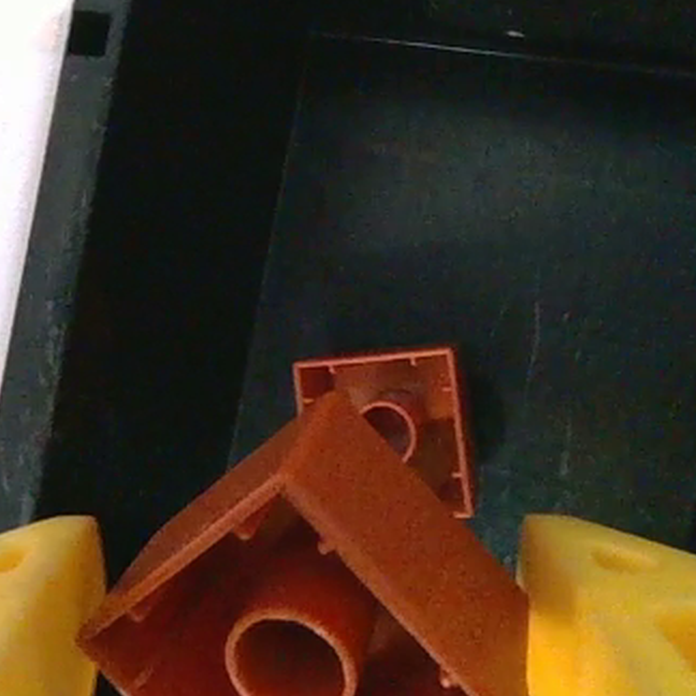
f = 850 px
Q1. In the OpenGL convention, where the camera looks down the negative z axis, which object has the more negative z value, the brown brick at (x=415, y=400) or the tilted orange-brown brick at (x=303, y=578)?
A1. the brown brick

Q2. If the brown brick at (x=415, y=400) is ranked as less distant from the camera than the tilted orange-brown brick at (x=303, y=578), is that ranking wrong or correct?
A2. wrong

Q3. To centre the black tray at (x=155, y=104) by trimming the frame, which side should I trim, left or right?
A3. right

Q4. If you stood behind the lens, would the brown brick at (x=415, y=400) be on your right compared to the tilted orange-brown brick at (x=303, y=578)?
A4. yes

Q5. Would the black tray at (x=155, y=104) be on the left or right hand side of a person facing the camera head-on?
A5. right

